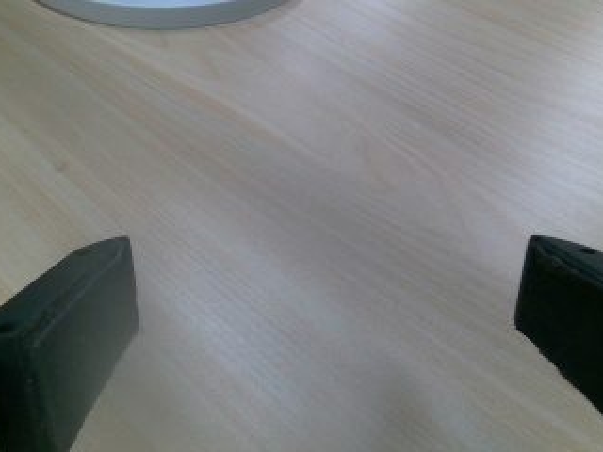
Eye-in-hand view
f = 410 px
Q: Taking 10 centimetres as the threshold, is the table located at (311, 161) beyond it from the camera? True or false?
A: True.
Q: Depth of the surface at (385, 339) from the viewer (cm)? Leave out the unit.
A: 13.9
Q: Estimate depth: the surface at (215, 339). [cm] Leave out the unit.
A: 13.3
Q: How far from the camera would you say the surface at (97, 155) is (cm)? Leave out the unit.
A: 17.1
